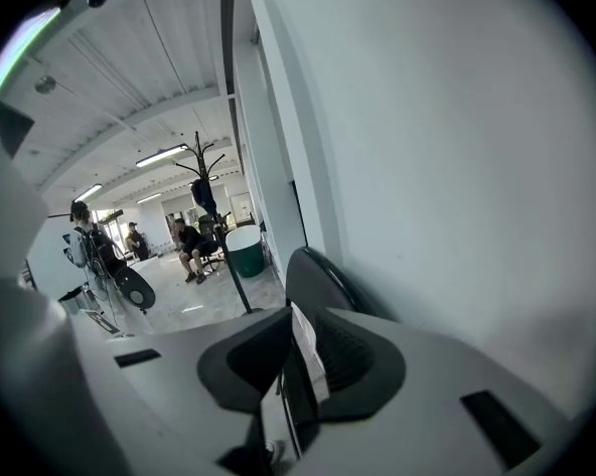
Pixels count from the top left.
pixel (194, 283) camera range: 2503 mm.
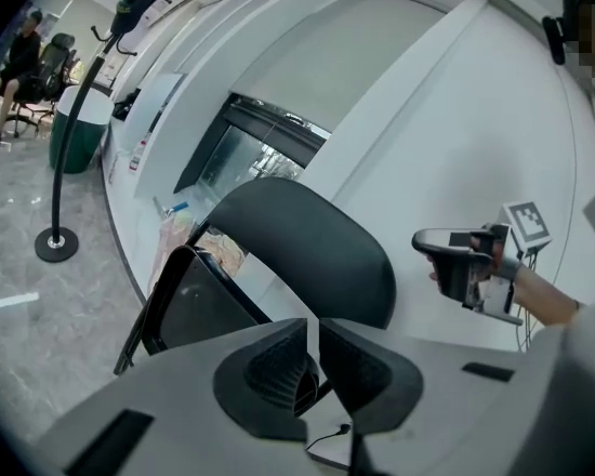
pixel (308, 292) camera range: 301 mm.
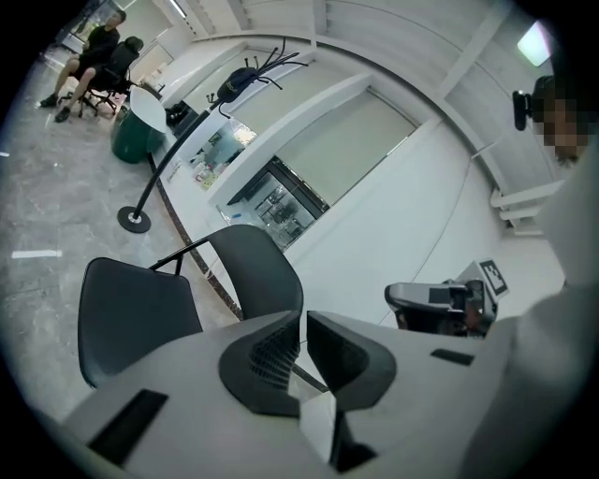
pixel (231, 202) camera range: 1321 mm.
